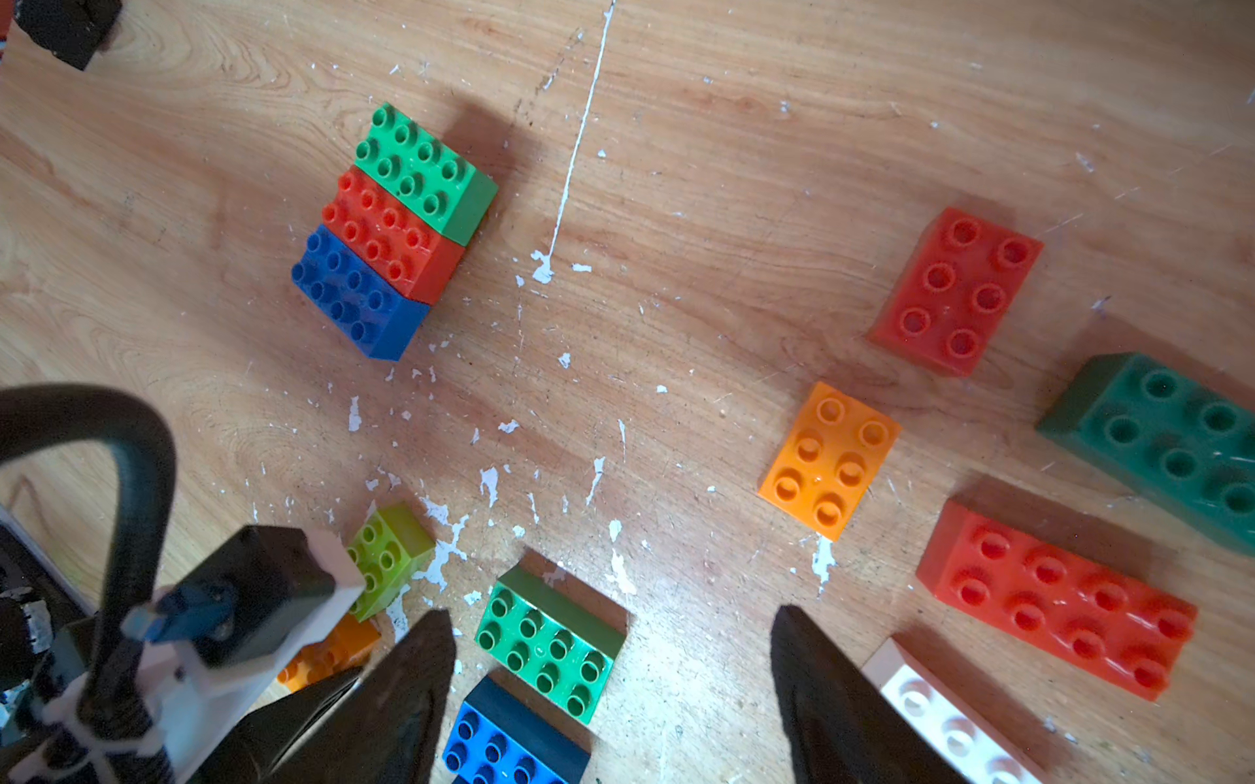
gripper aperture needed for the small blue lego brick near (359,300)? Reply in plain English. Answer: 2.9 cm or so.
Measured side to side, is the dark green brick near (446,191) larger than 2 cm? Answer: Yes.
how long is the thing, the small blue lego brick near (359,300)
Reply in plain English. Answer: 6.9 cm, roughly.
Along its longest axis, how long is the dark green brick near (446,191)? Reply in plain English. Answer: I make the dark green brick near (446,191) about 6.7 cm.
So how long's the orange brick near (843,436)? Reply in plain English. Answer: I'd guess 4.7 cm.
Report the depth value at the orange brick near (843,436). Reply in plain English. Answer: The orange brick near (843,436) sits about 16.4 cm away.
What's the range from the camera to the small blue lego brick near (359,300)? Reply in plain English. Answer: 21.1 cm or so.
